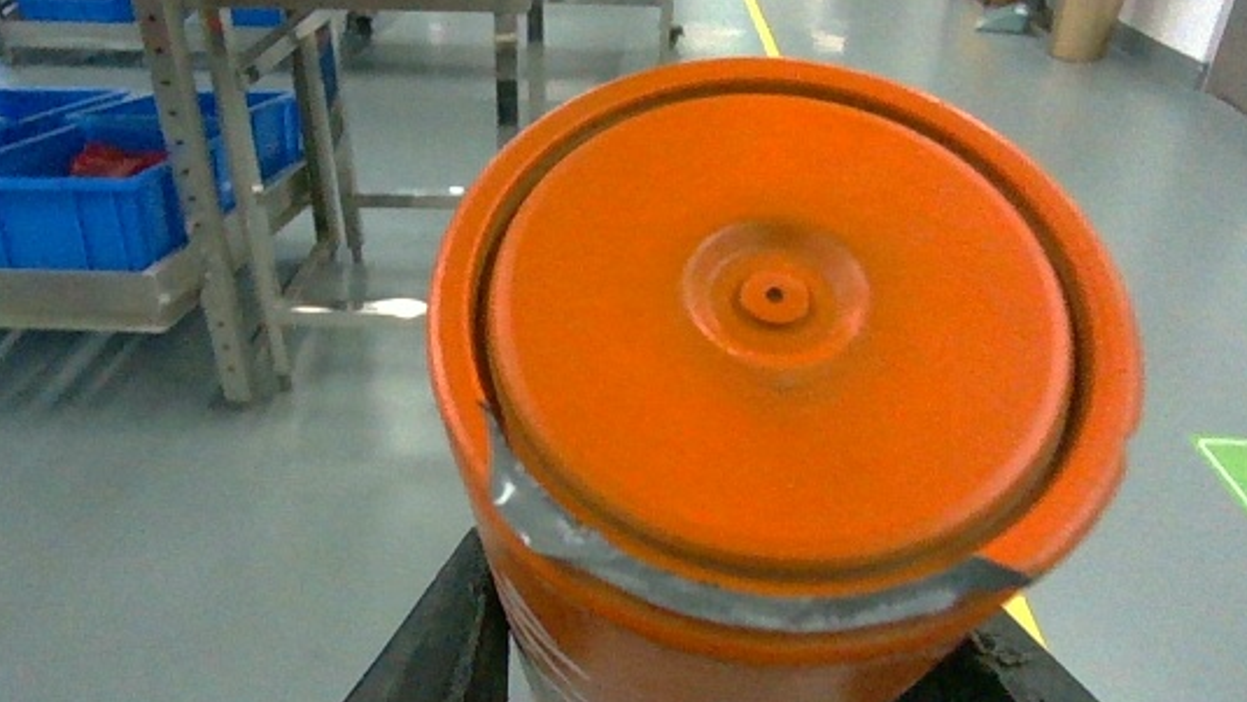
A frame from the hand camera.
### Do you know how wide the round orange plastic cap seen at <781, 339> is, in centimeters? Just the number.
4.0

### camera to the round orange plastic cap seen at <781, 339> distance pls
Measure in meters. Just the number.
0.064

